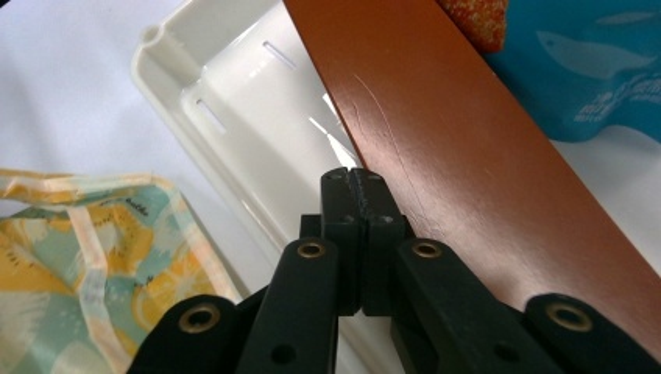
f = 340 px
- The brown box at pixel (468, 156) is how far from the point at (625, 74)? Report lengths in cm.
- 5.9 centimetres
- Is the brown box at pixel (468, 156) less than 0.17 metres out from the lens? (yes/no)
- yes
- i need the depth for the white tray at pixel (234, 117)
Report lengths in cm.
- 19.8 centimetres
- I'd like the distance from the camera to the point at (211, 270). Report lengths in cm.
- 13.8 centimetres
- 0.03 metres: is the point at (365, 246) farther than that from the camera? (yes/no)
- yes
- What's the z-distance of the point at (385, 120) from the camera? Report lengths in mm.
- 101 millimetres
